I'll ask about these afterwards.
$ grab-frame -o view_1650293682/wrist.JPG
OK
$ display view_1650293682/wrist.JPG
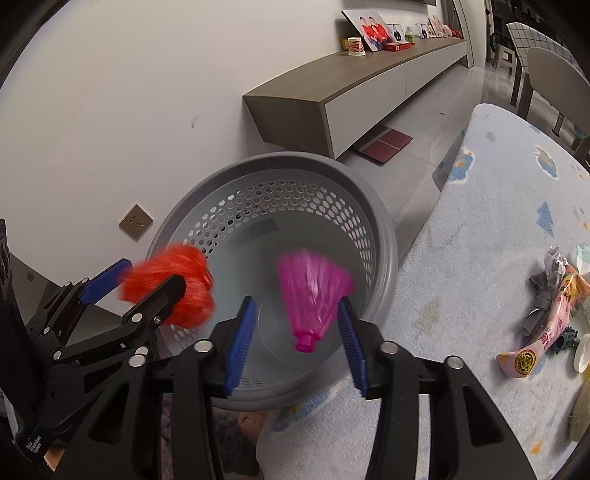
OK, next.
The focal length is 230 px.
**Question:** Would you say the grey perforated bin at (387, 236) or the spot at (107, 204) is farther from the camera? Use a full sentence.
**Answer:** Between the grey perforated bin at (387, 236) and the spot at (107, 204), the one lying at greater depth is the spot at (107, 204).

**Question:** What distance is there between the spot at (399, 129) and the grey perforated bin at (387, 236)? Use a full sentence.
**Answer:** The distance separating the spot at (399, 129) and the grey perforated bin at (387, 236) is roughly 1031 millimetres.

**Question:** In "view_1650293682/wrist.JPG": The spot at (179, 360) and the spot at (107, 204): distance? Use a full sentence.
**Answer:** The straight-line distance between the spot at (179, 360) and the spot at (107, 204) is 662 millimetres.

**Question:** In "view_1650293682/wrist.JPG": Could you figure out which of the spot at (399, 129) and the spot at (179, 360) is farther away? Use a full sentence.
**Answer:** Seen from the camera, of the spot at (399, 129) and the spot at (179, 360) the further one is the spot at (399, 129).

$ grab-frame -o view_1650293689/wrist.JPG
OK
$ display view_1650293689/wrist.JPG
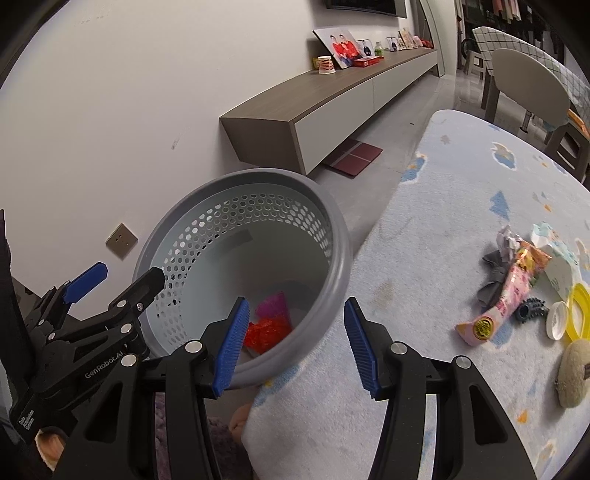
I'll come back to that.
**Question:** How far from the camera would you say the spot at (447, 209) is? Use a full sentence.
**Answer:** From where the picture was taken, the spot at (447, 209) is about 215 millimetres away.

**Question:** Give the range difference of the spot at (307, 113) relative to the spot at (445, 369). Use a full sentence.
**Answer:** Along the optical axis, the spot at (307, 113) is offset behind the spot at (445, 369) by 471 millimetres.

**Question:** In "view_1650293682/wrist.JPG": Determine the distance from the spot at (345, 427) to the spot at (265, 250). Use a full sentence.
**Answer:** Between the spot at (345, 427) and the spot at (265, 250), the distance is 298 millimetres.

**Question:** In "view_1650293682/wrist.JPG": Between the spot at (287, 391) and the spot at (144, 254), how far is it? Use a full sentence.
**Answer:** A string stretched from the spot at (144, 254) to the spot at (287, 391) would measure 726 millimetres.

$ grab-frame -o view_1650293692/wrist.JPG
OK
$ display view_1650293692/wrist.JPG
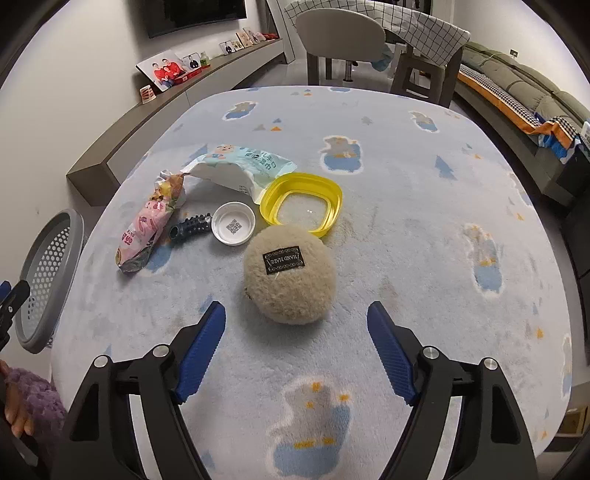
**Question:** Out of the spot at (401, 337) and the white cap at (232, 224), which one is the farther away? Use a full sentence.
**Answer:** Looking at the spot at (401, 337) and the white cap at (232, 224), the one further back is the white cap at (232, 224).

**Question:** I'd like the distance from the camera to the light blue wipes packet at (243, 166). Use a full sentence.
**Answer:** The light blue wipes packet at (243, 166) sits 206 millimetres from the camera.

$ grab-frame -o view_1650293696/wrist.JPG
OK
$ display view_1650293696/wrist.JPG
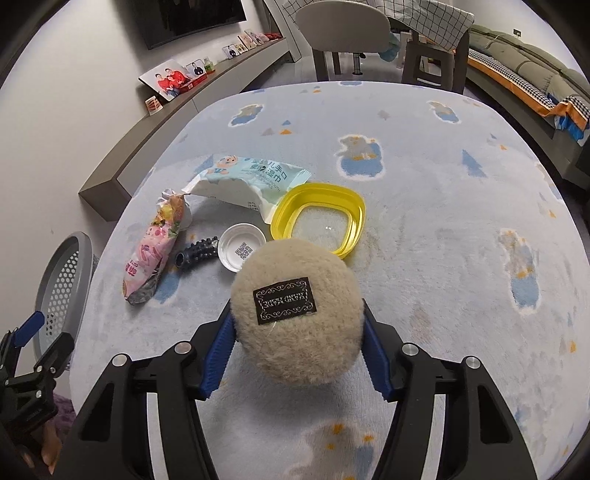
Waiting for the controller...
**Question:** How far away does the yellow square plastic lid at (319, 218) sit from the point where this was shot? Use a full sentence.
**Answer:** In camera coordinates, the yellow square plastic lid at (319, 218) has a depth of 199 millimetres.

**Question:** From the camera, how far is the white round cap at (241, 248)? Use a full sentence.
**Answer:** By my estimate, the white round cap at (241, 248) is 188 millimetres from the camera.

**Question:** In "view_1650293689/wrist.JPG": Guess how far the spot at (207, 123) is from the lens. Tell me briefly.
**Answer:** The spot at (207, 123) sits 628 millimetres from the camera.

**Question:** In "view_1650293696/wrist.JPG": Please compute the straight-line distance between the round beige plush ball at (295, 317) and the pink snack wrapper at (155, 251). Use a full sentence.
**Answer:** The pink snack wrapper at (155, 251) lies at a distance from the round beige plush ball at (295, 317) of about 159 millimetres.

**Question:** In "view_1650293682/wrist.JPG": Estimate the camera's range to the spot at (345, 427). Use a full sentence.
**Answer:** By my estimate, the spot at (345, 427) is 121 millimetres from the camera.

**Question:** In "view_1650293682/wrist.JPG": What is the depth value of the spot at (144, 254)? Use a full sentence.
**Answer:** Relative to the camera, the spot at (144, 254) sits at a depth of 641 millimetres.

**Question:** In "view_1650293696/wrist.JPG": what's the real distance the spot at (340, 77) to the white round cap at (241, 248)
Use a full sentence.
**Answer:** The distance from the spot at (340, 77) to the white round cap at (241, 248) is 2111 millimetres.

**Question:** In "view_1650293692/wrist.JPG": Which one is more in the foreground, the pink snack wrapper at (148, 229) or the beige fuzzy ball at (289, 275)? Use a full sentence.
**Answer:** Looking at the pink snack wrapper at (148, 229) and the beige fuzzy ball at (289, 275), the camera sits closer to the beige fuzzy ball.

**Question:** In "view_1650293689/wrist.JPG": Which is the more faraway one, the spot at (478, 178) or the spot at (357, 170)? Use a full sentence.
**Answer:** In terms of distance to the camera, between the spot at (478, 178) and the spot at (357, 170) the larger belongs to the spot at (357, 170).

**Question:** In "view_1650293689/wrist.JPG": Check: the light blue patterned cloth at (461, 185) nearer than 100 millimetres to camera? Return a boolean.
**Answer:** False

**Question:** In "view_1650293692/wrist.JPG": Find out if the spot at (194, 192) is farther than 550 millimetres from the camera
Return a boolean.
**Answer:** False

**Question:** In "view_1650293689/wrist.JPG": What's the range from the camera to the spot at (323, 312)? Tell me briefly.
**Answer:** The depth of the spot at (323, 312) is 167 millimetres.

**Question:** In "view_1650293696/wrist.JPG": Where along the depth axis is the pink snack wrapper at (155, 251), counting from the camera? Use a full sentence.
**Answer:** The range from the camera to the pink snack wrapper at (155, 251) is 179 millimetres.

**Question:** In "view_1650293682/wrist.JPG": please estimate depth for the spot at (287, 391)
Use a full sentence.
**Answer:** The z-distance from the camera to the spot at (287, 391) is 125 millimetres.

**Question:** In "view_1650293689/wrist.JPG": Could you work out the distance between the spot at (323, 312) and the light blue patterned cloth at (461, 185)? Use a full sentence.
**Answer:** Taking depth into account, the spot at (323, 312) and the light blue patterned cloth at (461, 185) are 243 millimetres apart.

